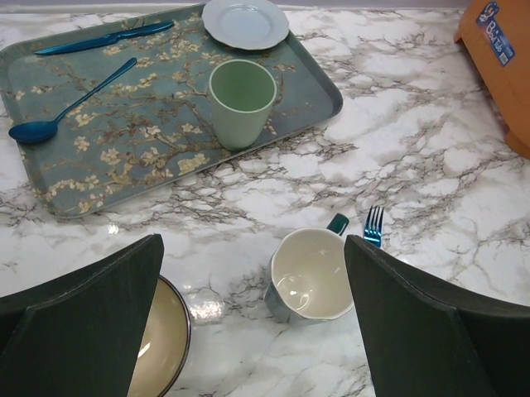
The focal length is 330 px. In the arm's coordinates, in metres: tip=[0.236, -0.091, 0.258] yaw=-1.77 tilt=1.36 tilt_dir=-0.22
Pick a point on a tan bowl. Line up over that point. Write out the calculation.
Tan bowl: at (164, 347)
Going straight down, the gripper lands at: (233, 318)
Offset right in the picture ≈ -0.069 m
Offset up in the picture ≈ -0.031 m
Picture right, in the arm's axes = (cos(yaw), sin(yaw)) = (cos(-1.77), sin(-1.77)) = (-0.198, -0.980)
Picture up, in the arm's axes = (-sin(yaw), cos(yaw)) = (0.980, -0.198)
Move = offset right * picture right + offset up * picture up = -0.069 * (-0.198, -0.980) + (-0.031) * (0.980, -0.198) = (-0.017, 0.074) m
New position = tip + move = (0.236, -0.091) + (-0.017, 0.074) = (0.219, -0.017) m
Length of the move = sqrt((-0.017)^2 + 0.074^2) = 0.076 m
Lined up already (within 0.02 m)? 0.076 >= 0.02, so no
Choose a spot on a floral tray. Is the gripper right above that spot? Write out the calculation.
Floral tray: at (141, 136)
Going straight down, the gripper lands at: (233, 318)
Offset right in the picture ≈ -0.139 m
Offset up in the picture ≈ 0.236 m
Picture right, in the arm's axes = (cos(yaw), sin(yaw)) = (cos(-1.77), sin(-1.77)) = (-0.198, -0.980)
Picture up, in the arm's axes = (-sin(yaw), cos(yaw)) = (0.980, -0.198)
Move = offset right * picture right + offset up * picture up = -0.139 * (-0.198, -0.980) + 0.236 * (0.980, -0.198) = (0.259, 0.089) m
New position = tip + move = (0.236, -0.091) + (0.259, 0.089) = (0.495, -0.002) m
Length of the move = sqrt(0.259^2 + 0.089^2) = 0.274 m
Lined up (within 0.02 m)? 0.274 >= 0.02, so no
